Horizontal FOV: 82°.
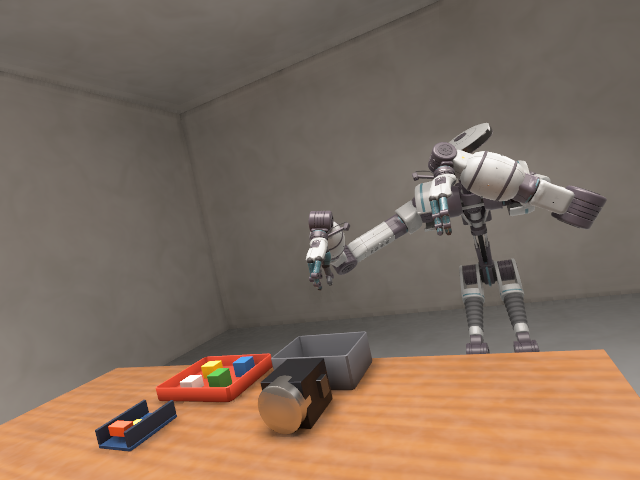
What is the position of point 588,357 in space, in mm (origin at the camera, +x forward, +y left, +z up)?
(864, -634, -277)

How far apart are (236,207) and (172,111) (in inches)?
63.78

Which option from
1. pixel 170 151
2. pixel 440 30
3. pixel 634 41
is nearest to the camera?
pixel 634 41

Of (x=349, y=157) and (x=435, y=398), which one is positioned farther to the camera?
(x=349, y=157)

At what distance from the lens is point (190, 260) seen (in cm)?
496.3

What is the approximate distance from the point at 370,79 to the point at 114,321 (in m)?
3.819

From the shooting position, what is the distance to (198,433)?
90.3 cm

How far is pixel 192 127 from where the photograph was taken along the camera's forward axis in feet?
17.040

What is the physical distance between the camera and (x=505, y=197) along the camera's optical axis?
1154 mm

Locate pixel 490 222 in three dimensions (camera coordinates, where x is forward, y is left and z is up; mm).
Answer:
(3794, -1767, 181)

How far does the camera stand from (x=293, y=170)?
15.210ft

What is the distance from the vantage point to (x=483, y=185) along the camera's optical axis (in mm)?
1152

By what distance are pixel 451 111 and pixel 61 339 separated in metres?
4.399

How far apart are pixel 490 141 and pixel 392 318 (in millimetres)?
2155

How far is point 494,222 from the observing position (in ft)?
12.398

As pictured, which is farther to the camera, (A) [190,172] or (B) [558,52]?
(A) [190,172]

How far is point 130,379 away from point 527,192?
1580 mm

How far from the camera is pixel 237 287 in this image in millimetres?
5236

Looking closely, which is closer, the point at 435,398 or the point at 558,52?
the point at 435,398

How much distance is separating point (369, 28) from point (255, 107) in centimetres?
167.4

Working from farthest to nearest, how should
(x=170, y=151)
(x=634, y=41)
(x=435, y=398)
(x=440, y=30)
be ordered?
(x=170, y=151) → (x=440, y=30) → (x=634, y=41) → (x=435, y=398)

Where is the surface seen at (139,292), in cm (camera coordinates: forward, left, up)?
(418.5, 206.3, -60.0)

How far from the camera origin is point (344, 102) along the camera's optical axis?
425.6 centimetres
